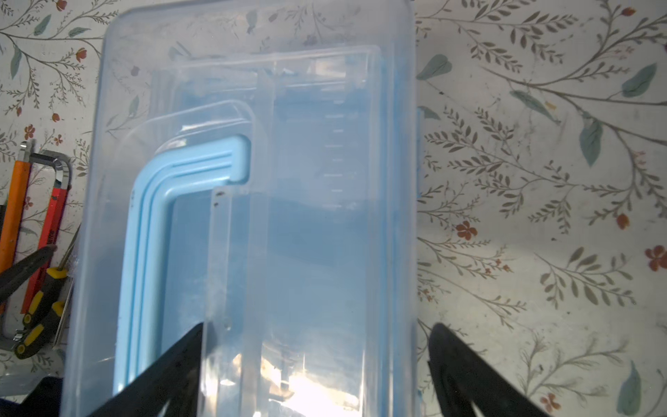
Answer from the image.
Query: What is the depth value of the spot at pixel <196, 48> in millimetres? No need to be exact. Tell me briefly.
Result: Its depth is about 247mm.
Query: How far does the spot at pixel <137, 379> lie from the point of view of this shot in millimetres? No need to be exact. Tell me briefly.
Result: I'd say 63mm.
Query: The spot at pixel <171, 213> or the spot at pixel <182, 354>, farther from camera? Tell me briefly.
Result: I think the spot at pixel <171, 213>.
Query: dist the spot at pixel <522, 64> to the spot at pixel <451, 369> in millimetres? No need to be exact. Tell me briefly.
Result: About 231mm apart.
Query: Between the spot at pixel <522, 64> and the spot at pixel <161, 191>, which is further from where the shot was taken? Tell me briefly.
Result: It would be the spot at pixel <522, 64>.
